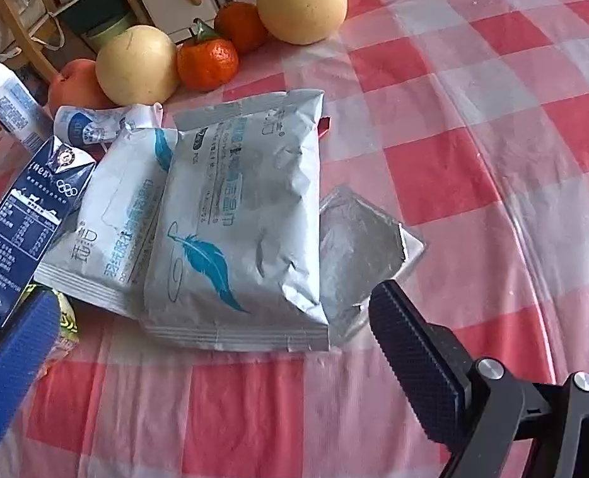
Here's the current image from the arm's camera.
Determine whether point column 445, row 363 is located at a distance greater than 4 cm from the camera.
yes
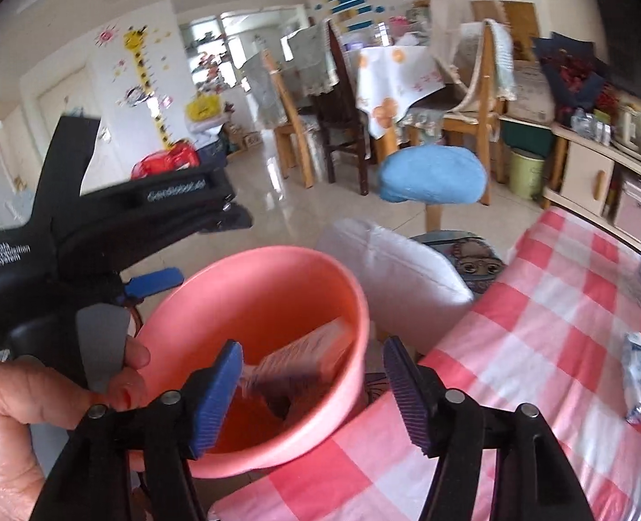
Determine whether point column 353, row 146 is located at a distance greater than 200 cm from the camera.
no
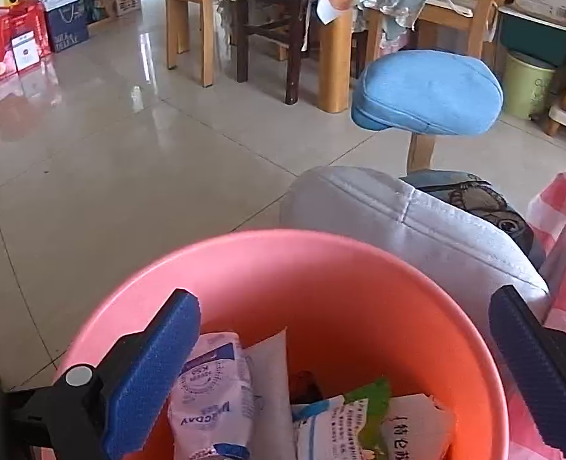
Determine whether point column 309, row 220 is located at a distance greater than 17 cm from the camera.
yes
